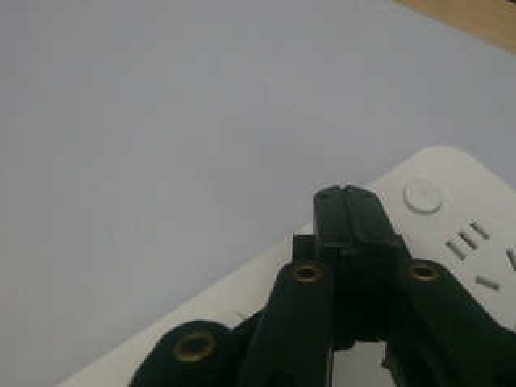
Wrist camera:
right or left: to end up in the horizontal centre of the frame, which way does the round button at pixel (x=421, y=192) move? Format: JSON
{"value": "left"}
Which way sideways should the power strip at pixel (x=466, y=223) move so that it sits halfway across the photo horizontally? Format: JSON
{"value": "left"}
